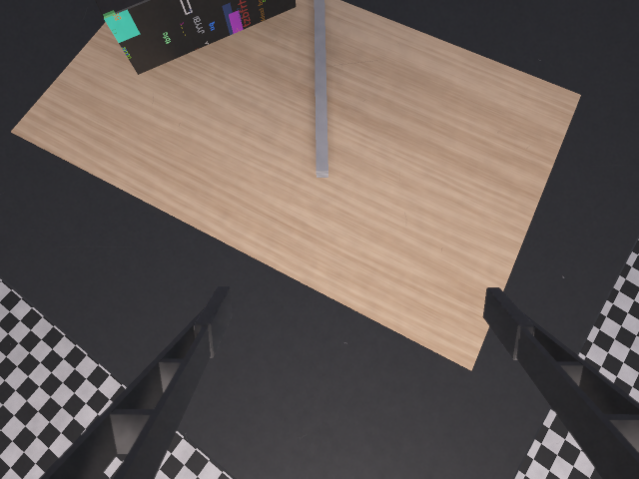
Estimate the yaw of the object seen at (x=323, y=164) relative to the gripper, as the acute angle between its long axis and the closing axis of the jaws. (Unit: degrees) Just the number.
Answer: 89
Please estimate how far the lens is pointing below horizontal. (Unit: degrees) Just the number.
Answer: 72
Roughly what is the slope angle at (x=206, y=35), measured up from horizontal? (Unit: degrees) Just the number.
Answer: 90
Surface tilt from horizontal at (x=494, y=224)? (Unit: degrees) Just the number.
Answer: 0
